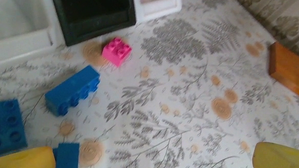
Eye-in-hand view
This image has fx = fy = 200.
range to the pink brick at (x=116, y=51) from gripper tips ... 21.6 centimeters
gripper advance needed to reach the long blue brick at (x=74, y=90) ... 12.5 centimeters
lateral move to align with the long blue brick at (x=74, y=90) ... Left by 8.6 centimeters
